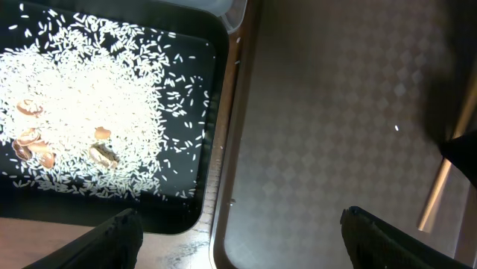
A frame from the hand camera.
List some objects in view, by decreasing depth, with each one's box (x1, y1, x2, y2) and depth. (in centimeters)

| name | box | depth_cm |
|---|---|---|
| dark gray baking tray | [209, 0, 469, 269] | 25.2 |
| black plastic tray | [0, 0, 228, 234] | 23.2 |
| brown shell piece | [89, 146, 118, 168] | 22.9 |
| brown shell piece | [95, 126, 111, 140] | 22.8 |
| brown shell piece | [39, 152, 54, 169] | 22.5 |
| brown shell piece | [28, 140, 51, 153] | 22.3 |
| brown shell piece | [12, 140, 32, 161] | 22.2 |
| brown shell piece | [16, 129, 40, 146] | 22.1 |
| brown shell piece | [16, 99, 43, 117] | 21.9 |

